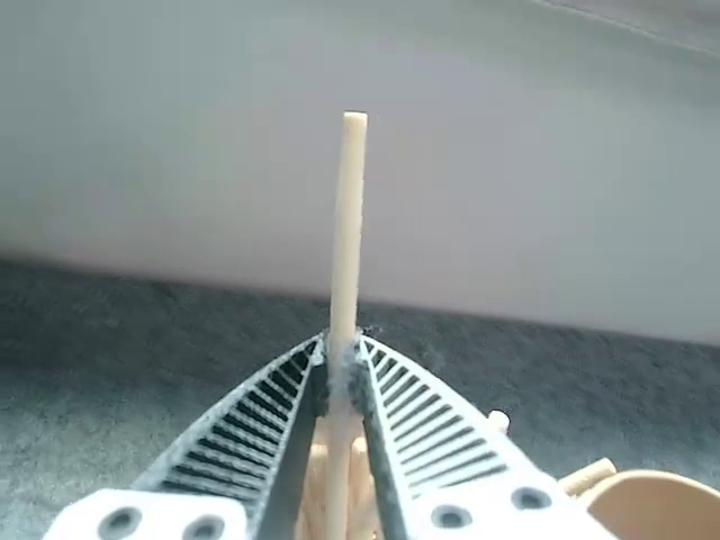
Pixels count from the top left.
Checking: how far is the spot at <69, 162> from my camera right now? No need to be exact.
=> around 30 cm
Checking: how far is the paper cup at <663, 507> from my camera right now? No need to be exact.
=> around 15 cm
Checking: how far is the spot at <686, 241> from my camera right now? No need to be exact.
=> around 35 cm
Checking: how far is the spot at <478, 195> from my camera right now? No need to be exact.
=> around 32 cm
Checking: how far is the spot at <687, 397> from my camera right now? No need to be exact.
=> around 42 cm
